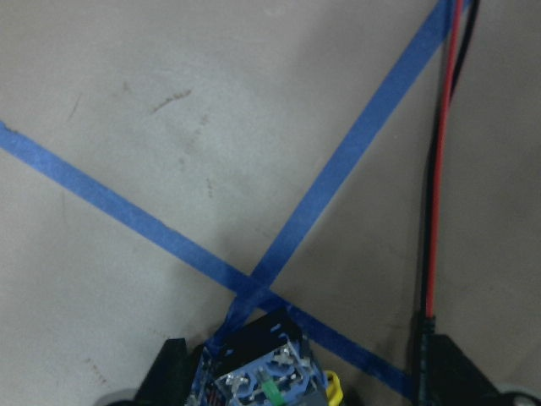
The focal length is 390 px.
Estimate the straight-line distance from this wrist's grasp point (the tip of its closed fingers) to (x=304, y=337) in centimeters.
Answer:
0.7

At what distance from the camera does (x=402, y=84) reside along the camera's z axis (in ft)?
0.50

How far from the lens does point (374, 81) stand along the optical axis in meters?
0.15

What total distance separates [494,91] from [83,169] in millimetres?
167

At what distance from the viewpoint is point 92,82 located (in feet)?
0.50

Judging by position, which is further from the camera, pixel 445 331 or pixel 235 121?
pixel 445 331

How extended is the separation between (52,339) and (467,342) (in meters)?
0.19

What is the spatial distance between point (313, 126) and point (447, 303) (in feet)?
0.33

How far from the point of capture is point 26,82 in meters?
0.15

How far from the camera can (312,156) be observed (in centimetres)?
15.9

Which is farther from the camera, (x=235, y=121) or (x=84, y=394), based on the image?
(x=84, y=394)

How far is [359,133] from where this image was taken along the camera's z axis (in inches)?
6.16

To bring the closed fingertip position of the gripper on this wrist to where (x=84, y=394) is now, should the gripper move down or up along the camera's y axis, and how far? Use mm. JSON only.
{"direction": "down", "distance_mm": 35}

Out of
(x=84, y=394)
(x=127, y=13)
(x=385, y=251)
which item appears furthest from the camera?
(x=84, y=394)

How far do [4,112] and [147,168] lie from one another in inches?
2.38

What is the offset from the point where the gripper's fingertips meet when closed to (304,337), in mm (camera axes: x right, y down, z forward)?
(1, 0, 9)

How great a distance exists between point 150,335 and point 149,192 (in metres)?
0.07

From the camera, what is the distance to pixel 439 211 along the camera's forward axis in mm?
164

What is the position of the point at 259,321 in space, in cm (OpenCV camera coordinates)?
(-0.6, 5.3, 17.3)

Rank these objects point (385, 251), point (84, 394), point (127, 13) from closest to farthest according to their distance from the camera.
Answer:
1. point (127, 13)
2. point (385, 251)
3. point (84, 394)

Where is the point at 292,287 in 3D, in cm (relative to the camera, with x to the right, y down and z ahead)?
(0.8, 3.8, 17.3)

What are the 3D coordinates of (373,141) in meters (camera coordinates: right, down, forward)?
(0.040, -0.024, 0.157)

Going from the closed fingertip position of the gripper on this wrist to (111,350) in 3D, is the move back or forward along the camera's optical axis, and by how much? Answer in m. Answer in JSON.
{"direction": "forward", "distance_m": 0.023}

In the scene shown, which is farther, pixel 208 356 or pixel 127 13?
pixel 208 356

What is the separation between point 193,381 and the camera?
6.18 inches

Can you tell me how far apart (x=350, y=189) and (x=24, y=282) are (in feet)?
0.49

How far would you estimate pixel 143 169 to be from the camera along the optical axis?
0.530 feet
